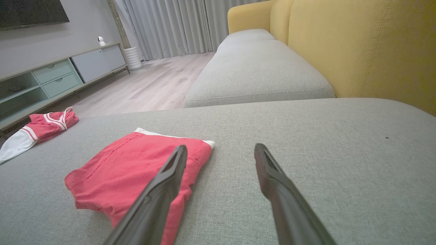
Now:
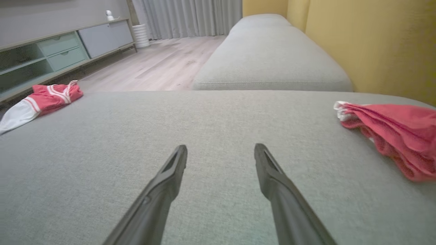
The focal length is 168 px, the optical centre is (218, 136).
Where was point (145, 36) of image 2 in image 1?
[137, 58]
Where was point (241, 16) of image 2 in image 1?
[227, 33]
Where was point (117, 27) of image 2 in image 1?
[109, 51]
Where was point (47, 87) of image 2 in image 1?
[44, 116]
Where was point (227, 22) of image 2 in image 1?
[215, 39]
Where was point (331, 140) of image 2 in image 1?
[311, 145]
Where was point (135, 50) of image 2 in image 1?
[127, 72]
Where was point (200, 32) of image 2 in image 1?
[190, 51]
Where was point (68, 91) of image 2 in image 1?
[64, 118]
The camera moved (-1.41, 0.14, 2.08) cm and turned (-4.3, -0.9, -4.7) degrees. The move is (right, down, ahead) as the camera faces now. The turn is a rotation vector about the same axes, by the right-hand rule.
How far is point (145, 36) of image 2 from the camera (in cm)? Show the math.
In image 1: (137, 58)
Lens distortion: small
Without the rotation = (137, 58) rotated by (4.3, 0.9, 4.7) degrees = (144, 36)
Shift in x = 144 - 145 = -1 px, too small to triangulate
Depth by eye ≈ 297.8 cm
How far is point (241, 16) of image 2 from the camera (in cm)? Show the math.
In image 1: (227, 33)
Lens distortion: small
Without the rotation = (227, 33) rotated by (4.3, 0.9, 4.7) degrees = (240, 16)
Shift in x = 240 - 241 = -1 px, too small to triangulate
Depth by eye ≈ 308.4 cm
